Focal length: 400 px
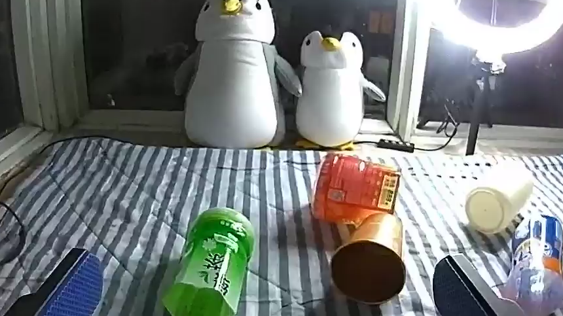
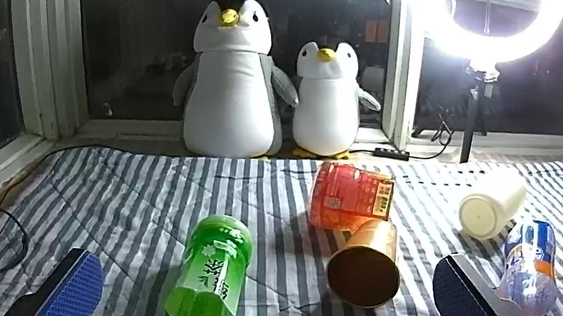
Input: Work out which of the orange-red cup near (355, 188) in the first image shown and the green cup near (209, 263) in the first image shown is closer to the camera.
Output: Of the green cup near (209, 263) in the first image shown and the orange-red cup near (355, 188) in the first image shown, the one nearer the lens is the green cup.
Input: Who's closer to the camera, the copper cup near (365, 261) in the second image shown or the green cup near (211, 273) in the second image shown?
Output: Between the copper cup near (365, 261) in the second image shown and the green cup near (211, 273) in the second image shown, the one more in the foreground is the green cup.
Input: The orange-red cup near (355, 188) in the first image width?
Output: The orange-red cup near (355, 188) in the first image is roughly 100 millimetres across.
